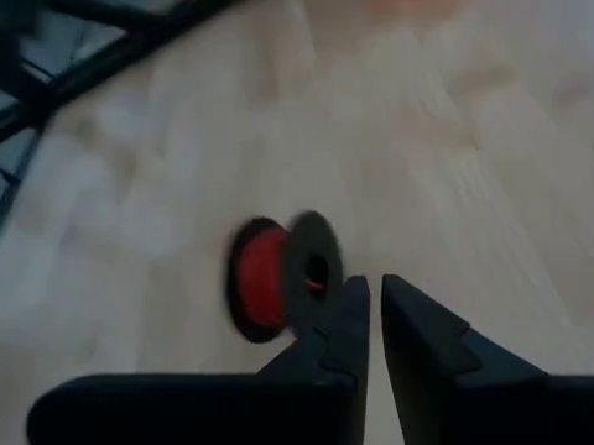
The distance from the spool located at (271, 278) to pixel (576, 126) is 188 mm.
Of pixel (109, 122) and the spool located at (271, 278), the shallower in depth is the spool located at (271, 278).
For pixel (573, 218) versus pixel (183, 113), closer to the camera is pixel (573, 218).
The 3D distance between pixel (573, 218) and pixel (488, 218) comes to 41 mm.
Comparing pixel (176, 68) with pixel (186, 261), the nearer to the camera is pixel (186, 261).
